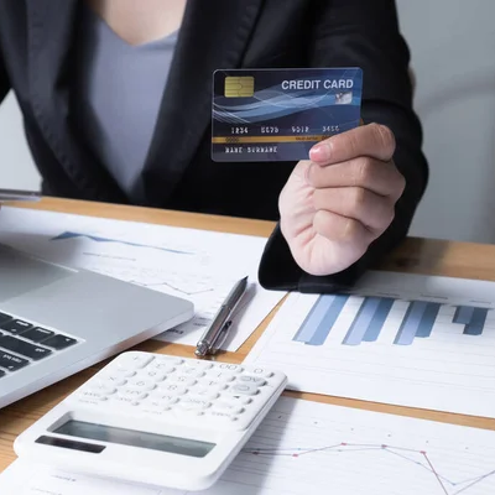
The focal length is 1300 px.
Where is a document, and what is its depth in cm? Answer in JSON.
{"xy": [149, 261], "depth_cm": 91.8}
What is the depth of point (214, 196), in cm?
113.1
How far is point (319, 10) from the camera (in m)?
1.079
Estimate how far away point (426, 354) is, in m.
0.762
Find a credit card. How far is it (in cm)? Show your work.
Position in the image: (281, 111)
Edge pixels: (212, 126), (360, 94)
Size in the image = sqrt((360 - 212)^2 + (126 - 94)^2) = 151 px
Actual size: about 8.8 cm
Depth = focal length * actual size / size in the image = 1300 * 8.8 / 151 = 75.8 cm
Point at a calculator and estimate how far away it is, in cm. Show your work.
Position in the image: (155, 421)
Edge pixels: (14, 446), (276, 399)
Size in the image = sqrt((276 - 14)^2 + (446 - 399)^2) = 266 px
Actual size: about 13.8 cm
Depth = focal length * actual size / size in the image = 1300 * 13.8 / 266 = 67.4 cm
